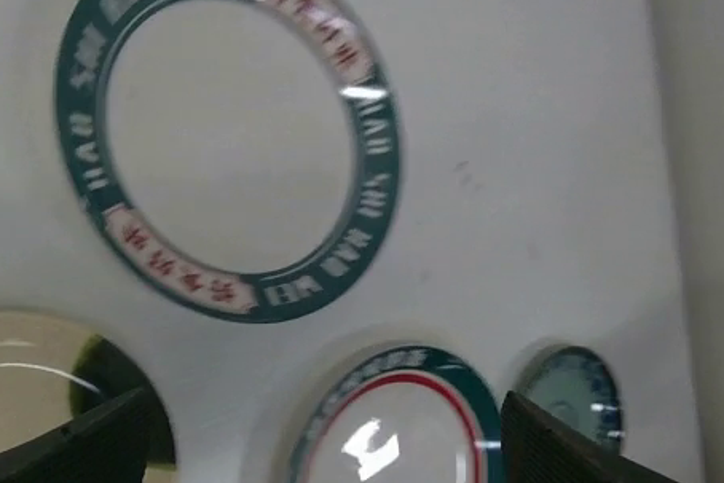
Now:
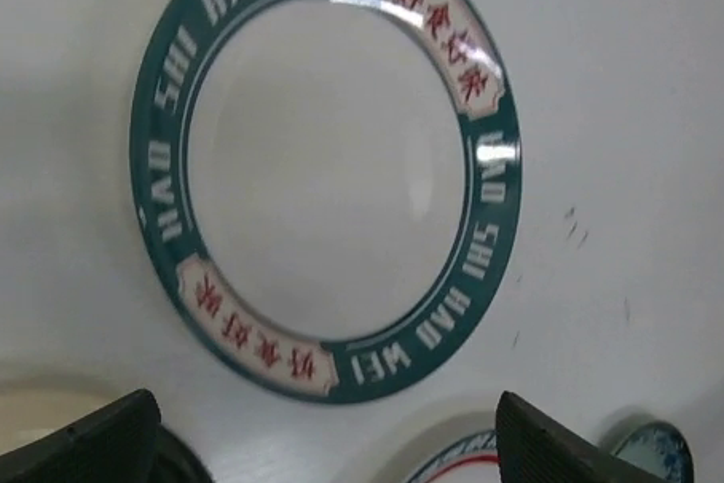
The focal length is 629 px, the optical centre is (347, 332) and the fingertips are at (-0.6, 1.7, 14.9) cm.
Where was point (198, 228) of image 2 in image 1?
[122, 183]
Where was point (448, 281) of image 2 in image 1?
[347, 223]
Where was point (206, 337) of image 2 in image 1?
[134, 264]
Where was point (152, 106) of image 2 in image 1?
[69, 86]
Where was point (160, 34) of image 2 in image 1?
[70, 31]
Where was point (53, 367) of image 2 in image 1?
[9, 296]
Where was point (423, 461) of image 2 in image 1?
[343, 373]
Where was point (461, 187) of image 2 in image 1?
[347, 143]
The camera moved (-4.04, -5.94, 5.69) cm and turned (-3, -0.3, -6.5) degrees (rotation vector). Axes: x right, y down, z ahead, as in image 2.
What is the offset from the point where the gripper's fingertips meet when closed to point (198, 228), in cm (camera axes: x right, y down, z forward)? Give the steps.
In image 1: (122, 183)
Lens distortion: small
Corrected for the turn = (122, 183) rotated by (3, 0.3, 6.5) degrees = (143, 123)
Disparity in y = 123 − 228 = -105 px
Pixels from centre = 123 − 332 = -209 px
Depth = (focal length × move down − pixels from centre × move ahead) / disparity = (629 × (-5.94) − (-209) × 5.69) / (-105) = (-3736.26 − (-1189.21)) / (-105) = -2547.05 / (-105) = 24.3 cm
Right of the camera = (x − centre x) × depth / focal length = (198 − 347) × 24.3 / 629 = -5.8 cm
Down from the camera = (y − centre y) × depth / focal length = (228 − 332) × 24.3 / 629 = -4.0 cm
Offset = (right, down, depth) − fingertips = (-5.8, -4.0, 24.3) − (-0.6, 1.7, 14.9) = (-5.2, -5.7, 9.4) cm
Between the fingers? no
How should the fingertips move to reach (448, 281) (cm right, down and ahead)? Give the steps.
In image 1: (347, 223)
Lens distortion: small
Corrected for the turn = (347, 223) rotated by (3, 0.3, 6.5) degrees = (365, 190)
Disparity in y = 190 − 281 = -91 px
Pixels from centre = 190 − 332 = -142 px
Depth = (focal length × move down − pixels from centre × move ahead) / disparity = (629 × (-5.94) − (-142) × 5.69) / (-91) = (-3736.26 − (-807.98)) / (-91) = -2928.28 / (-91) = 32.2 cm
Right of the camera = (x − centre x) × depth / focal length = (448 − 347) × 32.2 / 629 = 5.2 cm
Down from the camera = (y − centre y) × depth / focal length = (281 − 332) × 32.2 / 629 = -2.6 cm
Offset = (right, down, depth) − fingertips = (5.2, -2.6, 32.2) − (-0.6, 1.7, 14.9) = (5.8, -4.3, 17.3) cm
Between the fingers? no
